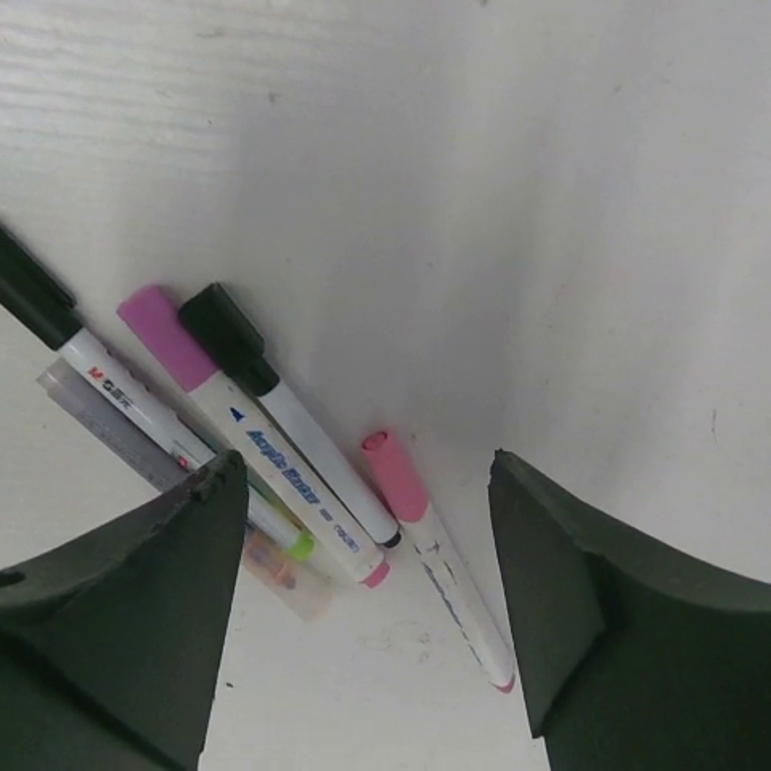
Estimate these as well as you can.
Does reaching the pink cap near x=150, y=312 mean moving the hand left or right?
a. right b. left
b
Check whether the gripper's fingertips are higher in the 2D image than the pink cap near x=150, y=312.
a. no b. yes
a
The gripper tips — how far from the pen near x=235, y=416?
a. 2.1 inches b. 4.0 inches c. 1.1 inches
a
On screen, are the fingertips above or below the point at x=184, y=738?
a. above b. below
a
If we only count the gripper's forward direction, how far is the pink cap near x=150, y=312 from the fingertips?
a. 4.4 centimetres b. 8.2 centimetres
a
